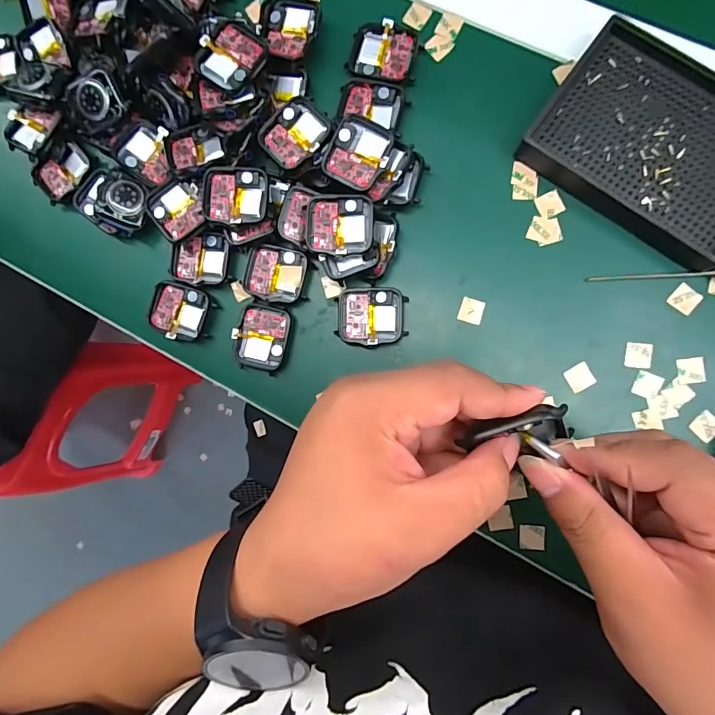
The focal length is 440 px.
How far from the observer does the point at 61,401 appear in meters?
0.715

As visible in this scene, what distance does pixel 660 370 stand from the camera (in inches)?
10.99

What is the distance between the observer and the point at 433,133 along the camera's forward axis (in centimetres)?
29.7

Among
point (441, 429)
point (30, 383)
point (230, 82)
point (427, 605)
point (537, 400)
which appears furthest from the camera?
point (30, 383)

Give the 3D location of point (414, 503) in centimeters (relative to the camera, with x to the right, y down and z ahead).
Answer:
(2.2, 5.6, 16.9)

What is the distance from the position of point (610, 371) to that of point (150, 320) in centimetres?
31.3

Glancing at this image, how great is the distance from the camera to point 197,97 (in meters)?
0.292

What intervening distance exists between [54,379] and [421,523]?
56.1cm

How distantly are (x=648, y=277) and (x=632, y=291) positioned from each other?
0.043ft

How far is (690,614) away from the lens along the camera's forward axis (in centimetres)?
15.7

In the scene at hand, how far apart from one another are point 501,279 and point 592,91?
12.4 centimetres

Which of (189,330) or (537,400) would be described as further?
(189,330)

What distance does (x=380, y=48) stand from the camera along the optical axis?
11.74 inches

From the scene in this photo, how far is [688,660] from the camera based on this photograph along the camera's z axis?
0.513 feet

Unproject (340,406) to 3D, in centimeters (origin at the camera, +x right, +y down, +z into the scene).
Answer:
(-0.7, 1.9, 17.6)

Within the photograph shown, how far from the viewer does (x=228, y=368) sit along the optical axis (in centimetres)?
31.5

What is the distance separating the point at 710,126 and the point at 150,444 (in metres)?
1.037

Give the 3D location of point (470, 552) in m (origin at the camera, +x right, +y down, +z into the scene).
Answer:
(0.080, 0.138, 0.315)

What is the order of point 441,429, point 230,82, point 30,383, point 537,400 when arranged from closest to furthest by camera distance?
1. point 537,400
2. point 441,429
3. point 230,82
4. point 30,383

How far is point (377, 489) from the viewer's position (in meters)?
0.168

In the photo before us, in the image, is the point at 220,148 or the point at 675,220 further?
the point at 220,148

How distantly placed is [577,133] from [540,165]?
0.026 metres

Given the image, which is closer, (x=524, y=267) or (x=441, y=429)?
(x=441, y=429)
